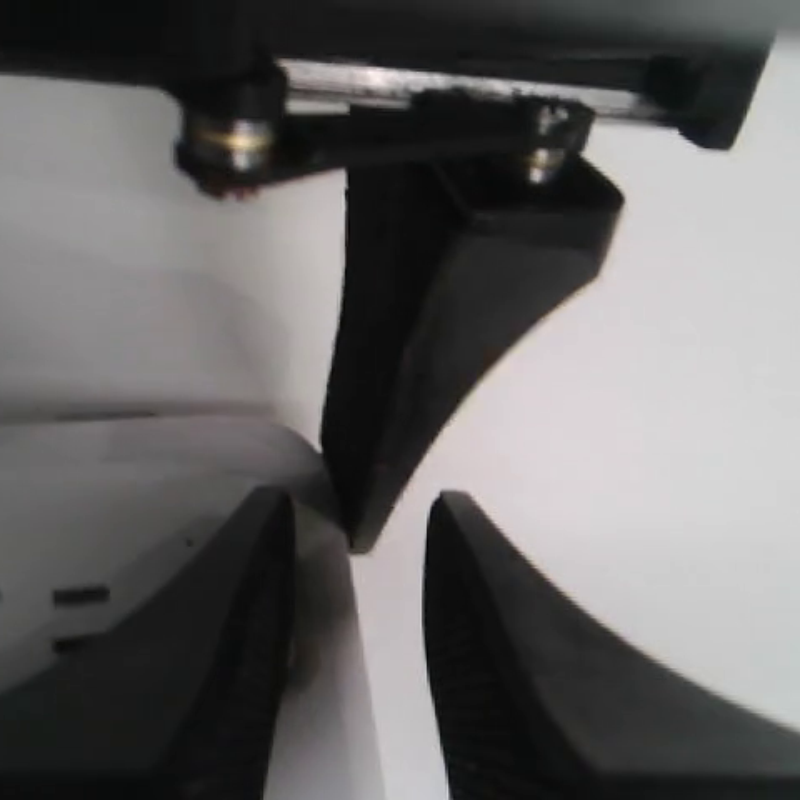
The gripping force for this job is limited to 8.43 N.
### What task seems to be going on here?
It isn't clear from this one photo, but your open gripper fingers are near a pale object with a rounded corner.

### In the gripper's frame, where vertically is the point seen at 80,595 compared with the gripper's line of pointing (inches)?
Estimate: 0.4 in up.

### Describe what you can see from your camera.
Two dark, ridged gripper fingers point up from the bottom of the view. Above them is a black tapered part attached to a linkage with metal pivots and a shiny rail. Behind these are plain white surfaces, and a pale object with a rounded corner and small dark slots sits on the left.

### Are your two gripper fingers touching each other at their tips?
No, there's a gap between them.

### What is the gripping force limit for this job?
The gripping force limit is 8.43 N.

